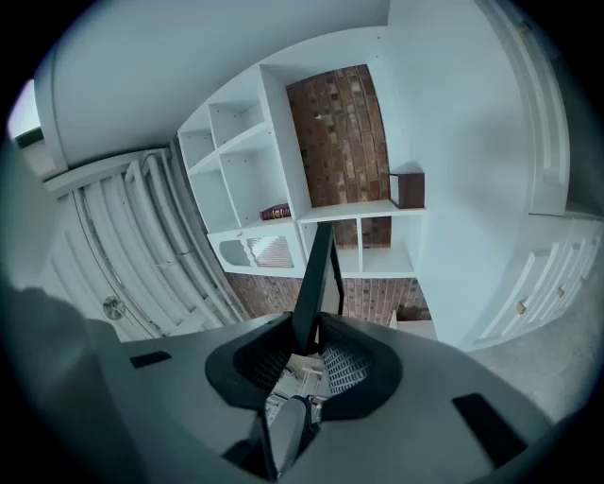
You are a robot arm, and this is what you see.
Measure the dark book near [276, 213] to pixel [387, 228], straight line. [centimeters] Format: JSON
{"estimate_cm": 62.6}
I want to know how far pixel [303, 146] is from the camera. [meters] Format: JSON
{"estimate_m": 0.711}
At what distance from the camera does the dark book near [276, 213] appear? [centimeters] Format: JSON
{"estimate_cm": 69.4}
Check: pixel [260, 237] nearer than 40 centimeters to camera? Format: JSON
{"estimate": false}
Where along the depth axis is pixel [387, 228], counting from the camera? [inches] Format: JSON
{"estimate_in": 29.9}
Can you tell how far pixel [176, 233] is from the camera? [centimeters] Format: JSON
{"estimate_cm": 106.7}
